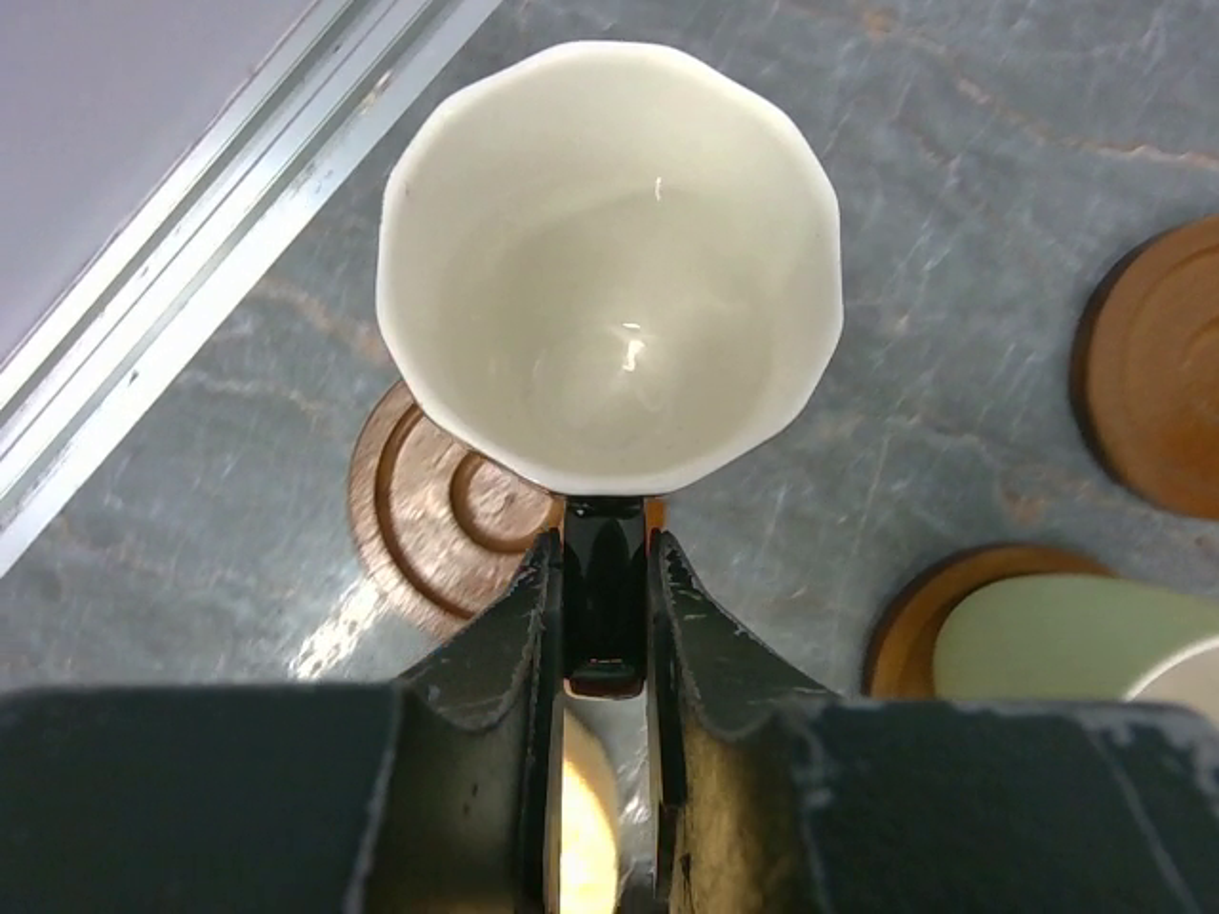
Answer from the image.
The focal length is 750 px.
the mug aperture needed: 7.1 centimeters
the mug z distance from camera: 14.0 centimeters
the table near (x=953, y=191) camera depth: 26.7 centimeters
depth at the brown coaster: 26.1 centimeters
